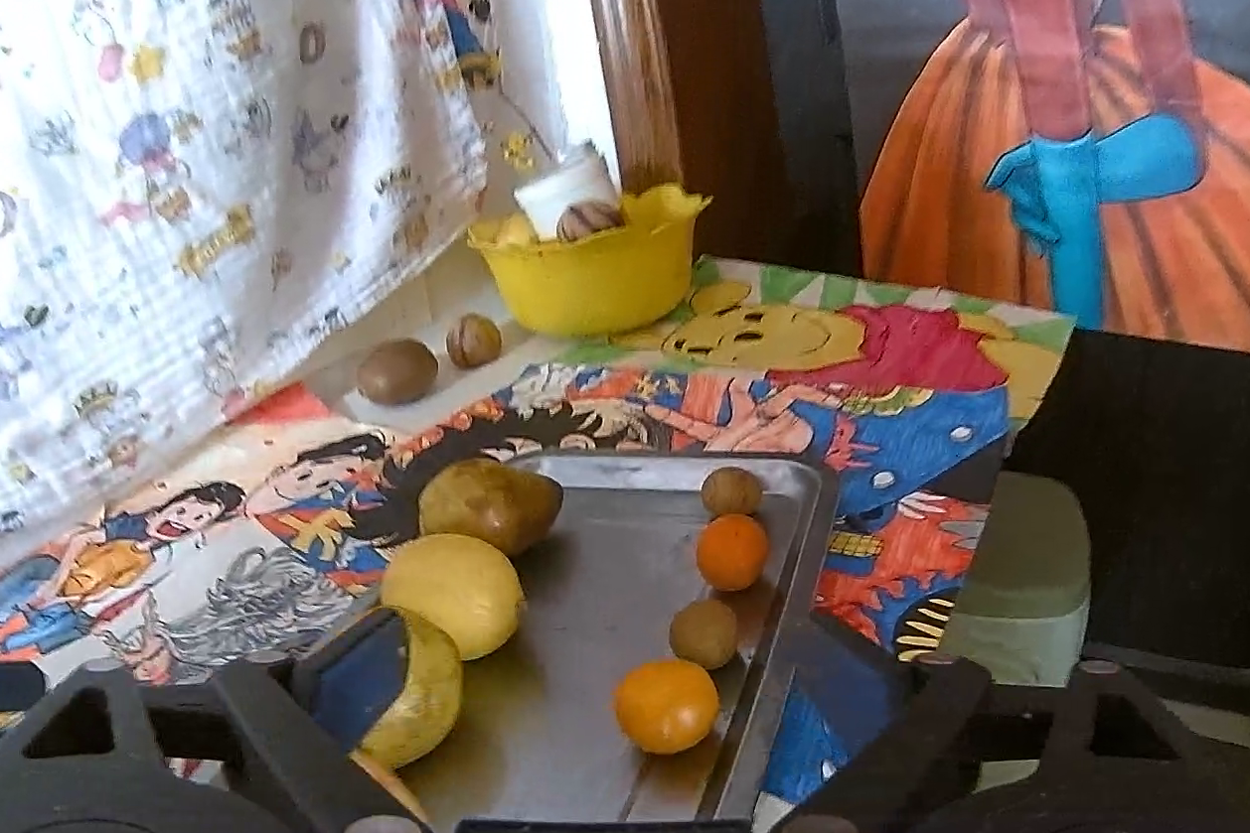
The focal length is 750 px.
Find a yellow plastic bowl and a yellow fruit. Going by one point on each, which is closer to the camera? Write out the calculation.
Yellow plastic bowl: pixel (619, 279), depth: about 58.0 cm
Yellow fruit: pixel (453, 580), depth: about 28.7 cm
Depths: 28.7 < 58.0
Closer to the camera: yellow fruit
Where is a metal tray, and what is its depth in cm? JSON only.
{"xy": [536, 746], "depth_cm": 26.0}
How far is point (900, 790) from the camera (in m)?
0.06
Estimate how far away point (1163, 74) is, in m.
0.52
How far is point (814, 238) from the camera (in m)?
0.87
